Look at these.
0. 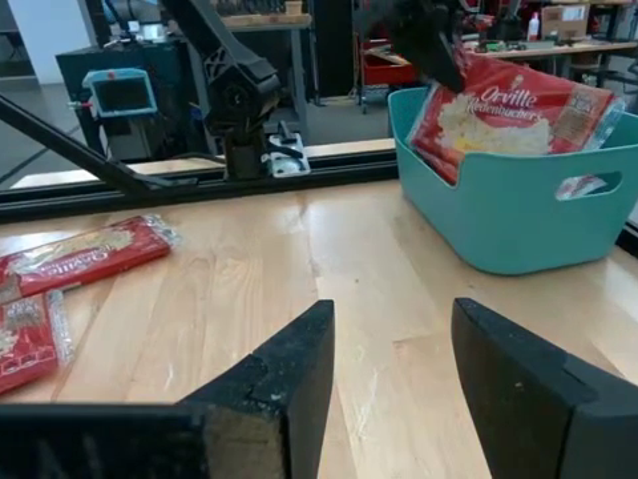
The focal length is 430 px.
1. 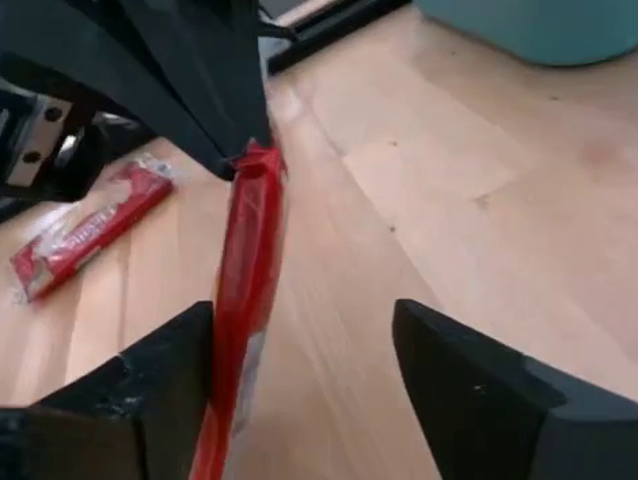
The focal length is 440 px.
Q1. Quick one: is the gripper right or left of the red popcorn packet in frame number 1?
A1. right

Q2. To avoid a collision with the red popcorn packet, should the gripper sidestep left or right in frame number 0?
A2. right

